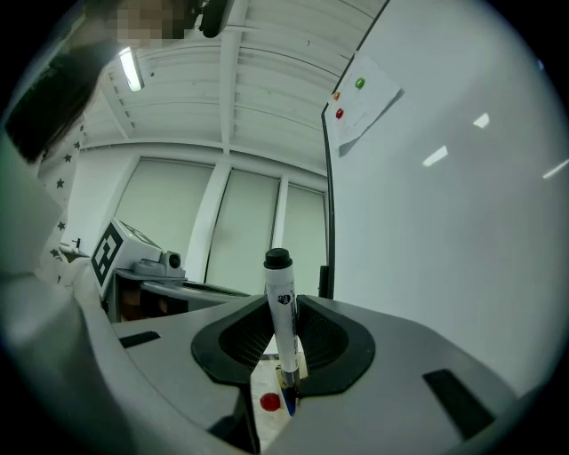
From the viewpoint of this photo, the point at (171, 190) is 5ft away.
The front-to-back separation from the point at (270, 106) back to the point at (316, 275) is 2ft.
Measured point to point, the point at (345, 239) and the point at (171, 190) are 7ft apart.
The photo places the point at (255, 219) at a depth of 5ft.
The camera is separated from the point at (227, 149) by 5ft.
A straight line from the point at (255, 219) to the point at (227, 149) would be 3ft long.
